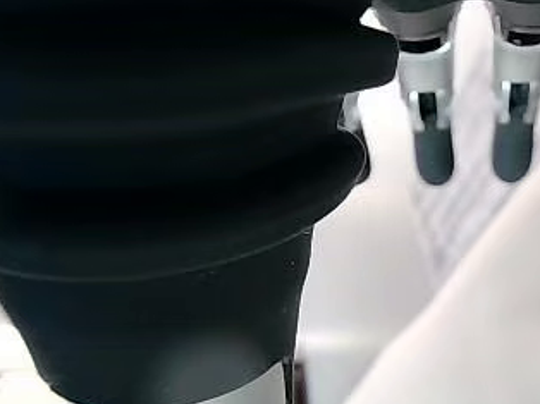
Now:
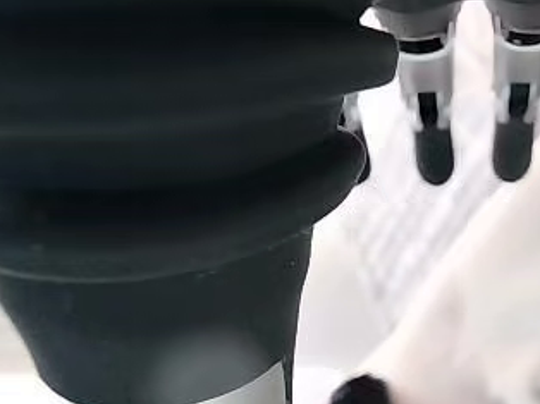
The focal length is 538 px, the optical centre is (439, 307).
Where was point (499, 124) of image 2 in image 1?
on the gripper
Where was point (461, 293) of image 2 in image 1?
[518, 248]
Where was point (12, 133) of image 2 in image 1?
on the gripper
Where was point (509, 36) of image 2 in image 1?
on the gripper
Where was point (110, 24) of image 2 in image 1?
on the gripper
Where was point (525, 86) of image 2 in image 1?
on the gripper
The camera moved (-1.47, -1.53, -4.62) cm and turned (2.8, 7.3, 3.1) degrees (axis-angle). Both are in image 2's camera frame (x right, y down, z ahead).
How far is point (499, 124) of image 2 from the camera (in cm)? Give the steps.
In image 1: it moves with the camera, so can't triangulate
Estimated depth ≈ 16.1 cm
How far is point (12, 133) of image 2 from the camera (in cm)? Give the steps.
In image 1: it moves with the camera, so can't triangulate
Estimated depth ≈ 4.6 cm
